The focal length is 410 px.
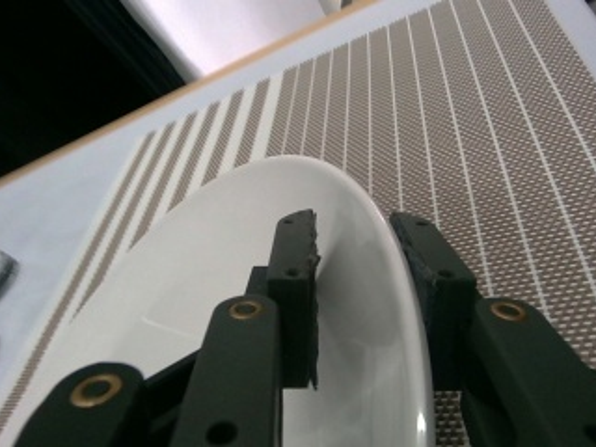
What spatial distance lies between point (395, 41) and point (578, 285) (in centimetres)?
17.5

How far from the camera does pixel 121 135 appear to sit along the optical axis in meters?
0.382

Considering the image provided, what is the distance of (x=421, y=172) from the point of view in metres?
0.160

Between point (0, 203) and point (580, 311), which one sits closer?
point (580, 311)

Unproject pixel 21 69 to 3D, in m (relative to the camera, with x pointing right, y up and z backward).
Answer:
(-0.879, 0.490, -1.320)

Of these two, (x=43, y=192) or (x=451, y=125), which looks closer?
(x=451, y=125)

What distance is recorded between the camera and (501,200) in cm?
13.4

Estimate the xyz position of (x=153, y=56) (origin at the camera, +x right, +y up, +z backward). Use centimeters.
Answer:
(-61.8, 71.7, -176.0)

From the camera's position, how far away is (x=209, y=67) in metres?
1.853

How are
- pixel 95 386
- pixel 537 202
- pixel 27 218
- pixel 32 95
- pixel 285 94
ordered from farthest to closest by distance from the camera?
pixel 32 95 → pixel 27 218 → pixel 285 94 → pixel 537 202 → pixel 95 386

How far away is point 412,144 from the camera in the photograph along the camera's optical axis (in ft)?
0.567

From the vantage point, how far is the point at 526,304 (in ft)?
0.223

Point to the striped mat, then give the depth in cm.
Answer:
[520,140], 14.5 cm

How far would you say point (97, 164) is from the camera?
363 millimetres

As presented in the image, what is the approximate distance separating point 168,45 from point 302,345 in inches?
77.92

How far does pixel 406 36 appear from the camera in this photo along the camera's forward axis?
0.228 metres

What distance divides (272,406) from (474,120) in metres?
0.150

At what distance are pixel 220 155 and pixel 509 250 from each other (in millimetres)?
182
